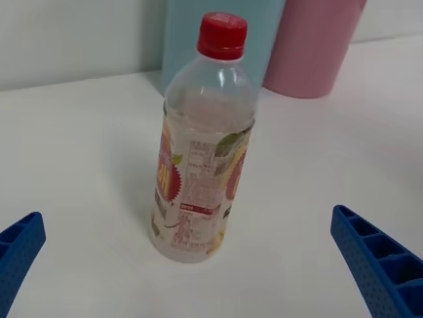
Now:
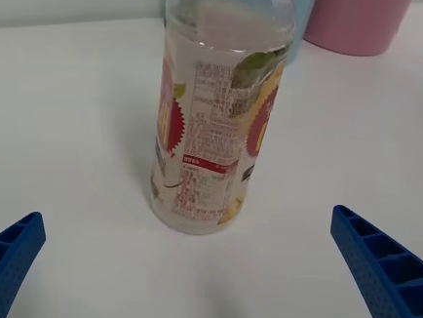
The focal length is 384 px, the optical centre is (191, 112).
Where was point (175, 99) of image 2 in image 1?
[174, 165]
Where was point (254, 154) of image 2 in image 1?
[231, 198]
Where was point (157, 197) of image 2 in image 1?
[158, 235]
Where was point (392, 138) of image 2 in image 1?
[336, 170]
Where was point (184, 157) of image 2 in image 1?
[181, 205]
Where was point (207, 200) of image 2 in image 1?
[198, 235]
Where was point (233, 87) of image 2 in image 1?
[216, 156]
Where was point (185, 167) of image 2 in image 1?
[182, 212]
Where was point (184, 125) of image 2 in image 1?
[181, 182]
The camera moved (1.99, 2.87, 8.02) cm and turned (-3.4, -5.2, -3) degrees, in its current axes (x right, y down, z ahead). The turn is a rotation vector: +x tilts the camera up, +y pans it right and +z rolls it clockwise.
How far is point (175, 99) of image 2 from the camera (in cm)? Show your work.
Match in image 1: (174, 165)
Lens distortion: small
Corrected for the turn = (174, 165) rotated by (3.4, 5.2, 3) degrees = (207, 142)
Shift in y = 142 − 99 = 43 px
Pixels from centre = 142 − 112 = 30 px
Depth = (focal length × move down − pixels from centre × move ahead) / shift = (384 × 2.87 − 30 × 8.02) / 43 = (1102.08 − 240.6) / 43 = 861.48 / 43 = 20.0 cm
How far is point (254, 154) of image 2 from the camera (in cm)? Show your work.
Match in image 1: (231, 198)
Lens distortion: small
Corrected for the turn = (231, 198) rotated by (3.4, 5.2, 3) degrees = (262, 178)
Shift in y = 178 − 154 = 24 px
Pixels from centre = 178 − 112 = 66 px
Depth = (focal length × move down − pixels from centre × move ahead) / shift = (384 × 2.87 − 66 × 8.02) / 24 = (1102.08 − 529.32) / 24 = 572.76 / 24 = 23.9 cm
